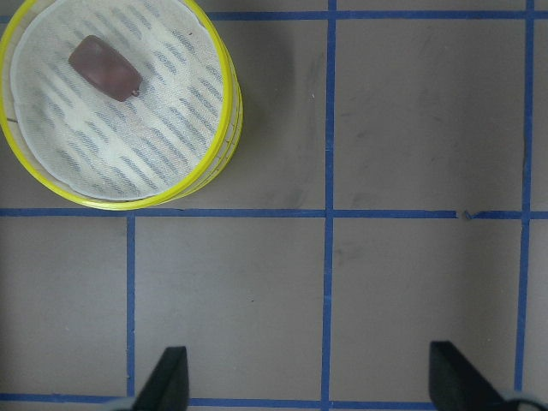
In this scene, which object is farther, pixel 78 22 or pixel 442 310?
pixel 442 310

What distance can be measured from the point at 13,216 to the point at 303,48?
41.2 centimetres

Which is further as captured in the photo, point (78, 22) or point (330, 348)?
point (330, 348)

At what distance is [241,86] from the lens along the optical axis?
476mm

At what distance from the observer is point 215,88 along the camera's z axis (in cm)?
38.9

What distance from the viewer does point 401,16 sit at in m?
0.467

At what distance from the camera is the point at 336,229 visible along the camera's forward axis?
480mm

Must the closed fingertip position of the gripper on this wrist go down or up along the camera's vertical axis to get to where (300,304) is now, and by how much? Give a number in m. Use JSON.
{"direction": "down", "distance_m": 0.064}

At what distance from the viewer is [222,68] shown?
353 millimetres

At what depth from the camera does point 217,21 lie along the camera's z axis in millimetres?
473

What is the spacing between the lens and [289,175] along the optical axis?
1.569ft

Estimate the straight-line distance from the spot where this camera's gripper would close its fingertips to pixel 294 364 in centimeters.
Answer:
35.7

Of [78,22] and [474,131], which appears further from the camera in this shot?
[474,131]

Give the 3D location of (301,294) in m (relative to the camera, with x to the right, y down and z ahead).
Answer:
(0.028, 0.113, 0.484)

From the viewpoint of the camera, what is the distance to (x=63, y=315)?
0.493 m

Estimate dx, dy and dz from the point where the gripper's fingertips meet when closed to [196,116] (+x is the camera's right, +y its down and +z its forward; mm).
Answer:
(-93, -145, 232)

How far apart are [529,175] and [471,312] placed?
180 mm

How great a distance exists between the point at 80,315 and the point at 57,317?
29 millimetres

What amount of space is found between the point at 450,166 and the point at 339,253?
0.552 ft

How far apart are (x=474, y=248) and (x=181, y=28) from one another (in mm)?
410

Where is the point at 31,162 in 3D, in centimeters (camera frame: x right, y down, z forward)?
(-23.0, -3.8, 36.6)

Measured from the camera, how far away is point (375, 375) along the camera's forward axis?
1.594ft

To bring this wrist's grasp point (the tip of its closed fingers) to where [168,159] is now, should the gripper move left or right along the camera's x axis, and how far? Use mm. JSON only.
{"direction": "left", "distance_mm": 122}

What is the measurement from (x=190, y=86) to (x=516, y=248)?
41.9 cm

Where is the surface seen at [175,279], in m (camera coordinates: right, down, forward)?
(-0.127, 0.095, 0.487)
